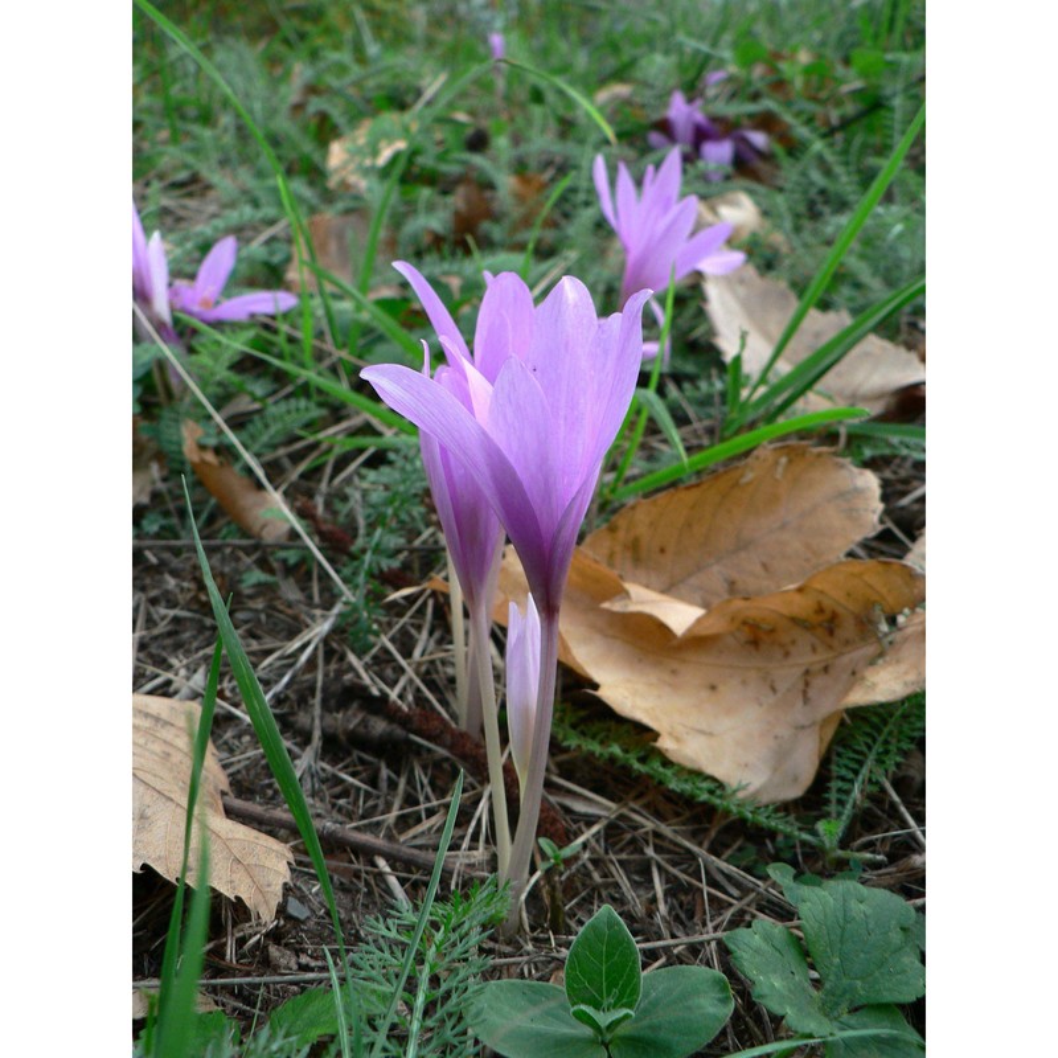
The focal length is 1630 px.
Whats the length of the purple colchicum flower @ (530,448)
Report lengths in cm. 12.2 centimetres.
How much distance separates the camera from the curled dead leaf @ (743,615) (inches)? 16.7 inches.
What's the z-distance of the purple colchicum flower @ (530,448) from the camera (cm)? 31.6 centimetres.
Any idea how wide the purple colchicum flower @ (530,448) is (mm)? 50 millimetres.
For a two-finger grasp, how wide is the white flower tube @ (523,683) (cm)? 0.7 centimetres.
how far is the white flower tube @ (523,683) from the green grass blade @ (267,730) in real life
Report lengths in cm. 6.6 centimetres.
